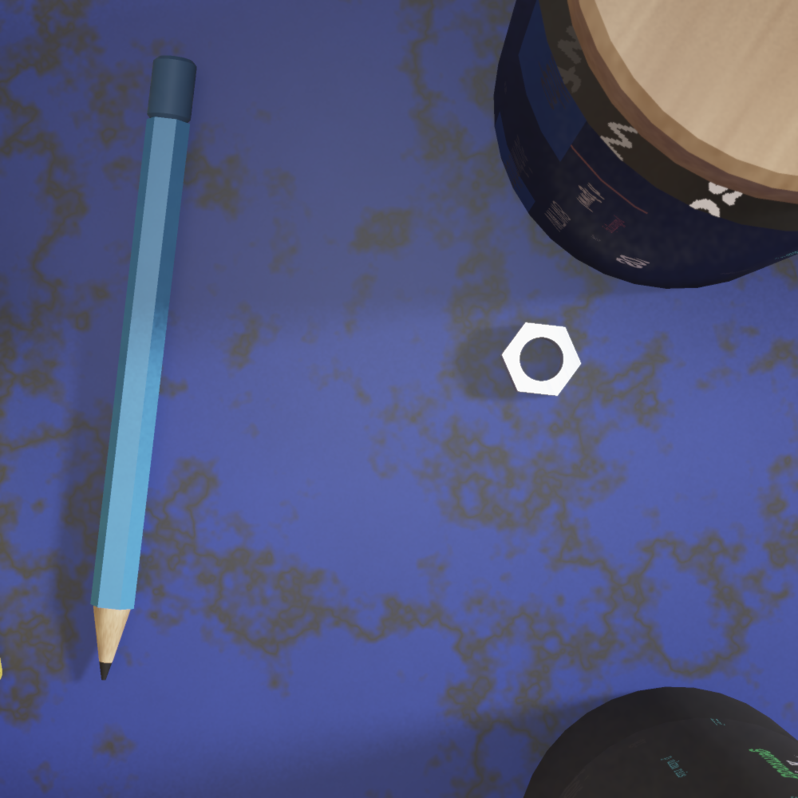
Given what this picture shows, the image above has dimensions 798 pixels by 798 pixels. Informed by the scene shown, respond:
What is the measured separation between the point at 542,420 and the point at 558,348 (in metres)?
0.018

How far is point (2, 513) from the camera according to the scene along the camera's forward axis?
1.255 ft

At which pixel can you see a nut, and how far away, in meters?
(562, 348), 0.374 meters

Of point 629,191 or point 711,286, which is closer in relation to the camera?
point 629,191

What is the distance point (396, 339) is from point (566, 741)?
10.2 cm

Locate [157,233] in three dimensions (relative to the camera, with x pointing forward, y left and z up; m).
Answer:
(0.373, 0.056, 0.039)

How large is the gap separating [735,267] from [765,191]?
8.1 cm

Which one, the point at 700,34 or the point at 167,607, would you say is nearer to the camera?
the point at 700,34

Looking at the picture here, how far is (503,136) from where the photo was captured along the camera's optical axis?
0.360 meters

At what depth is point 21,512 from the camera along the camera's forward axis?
15.06 inches

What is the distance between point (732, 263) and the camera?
0.316 metres

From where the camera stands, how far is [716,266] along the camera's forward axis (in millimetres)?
320

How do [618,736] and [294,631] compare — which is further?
[294,631]

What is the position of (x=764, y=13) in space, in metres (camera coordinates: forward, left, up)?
(0.239, -0.054, 0.058)

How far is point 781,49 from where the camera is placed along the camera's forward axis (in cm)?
23.9

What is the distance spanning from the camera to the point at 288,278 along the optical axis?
0.383m

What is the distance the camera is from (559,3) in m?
0.257

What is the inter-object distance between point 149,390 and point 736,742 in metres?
0.154
